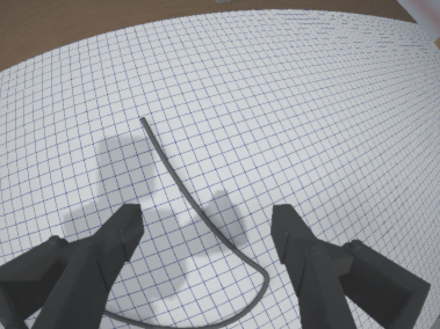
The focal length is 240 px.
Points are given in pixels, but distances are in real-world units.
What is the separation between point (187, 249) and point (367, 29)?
512mm

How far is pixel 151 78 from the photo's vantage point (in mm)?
234

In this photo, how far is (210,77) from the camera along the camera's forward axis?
0.814ft

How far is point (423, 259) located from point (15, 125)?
518 millimetres

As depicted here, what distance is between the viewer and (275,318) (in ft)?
0.59

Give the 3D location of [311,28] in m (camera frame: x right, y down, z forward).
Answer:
(0.148, -0.216, 0.323)

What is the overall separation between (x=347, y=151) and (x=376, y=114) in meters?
0.10

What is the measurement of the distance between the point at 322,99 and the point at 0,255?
388 millimetres

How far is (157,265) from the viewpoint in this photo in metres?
0.18

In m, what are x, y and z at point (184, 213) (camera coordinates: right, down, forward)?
(-0.030, 0.041, 0.197)

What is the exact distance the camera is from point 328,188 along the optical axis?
0.762 feet

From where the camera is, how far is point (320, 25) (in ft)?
1.09

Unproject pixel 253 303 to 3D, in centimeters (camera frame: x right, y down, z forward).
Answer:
(2.8, 11.6, 17.8)

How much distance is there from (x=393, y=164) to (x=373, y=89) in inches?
4.76

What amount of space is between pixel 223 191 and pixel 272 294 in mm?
103

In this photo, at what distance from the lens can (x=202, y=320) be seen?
170mm

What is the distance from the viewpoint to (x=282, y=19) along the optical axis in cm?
31.4

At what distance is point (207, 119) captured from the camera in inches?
9.06
